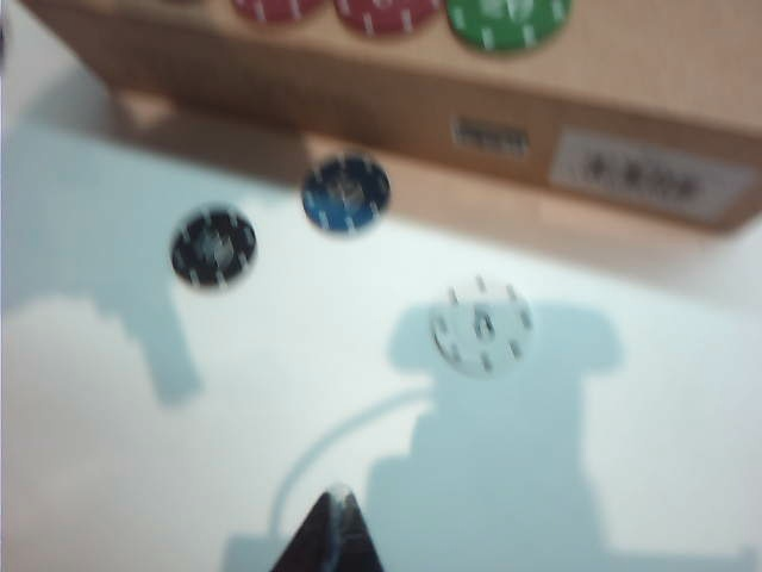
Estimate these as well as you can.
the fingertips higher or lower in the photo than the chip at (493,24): lower
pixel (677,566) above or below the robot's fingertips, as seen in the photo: below
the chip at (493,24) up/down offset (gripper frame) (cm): up: 6.2
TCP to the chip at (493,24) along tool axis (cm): 12.4
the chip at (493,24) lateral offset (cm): right: 3.9
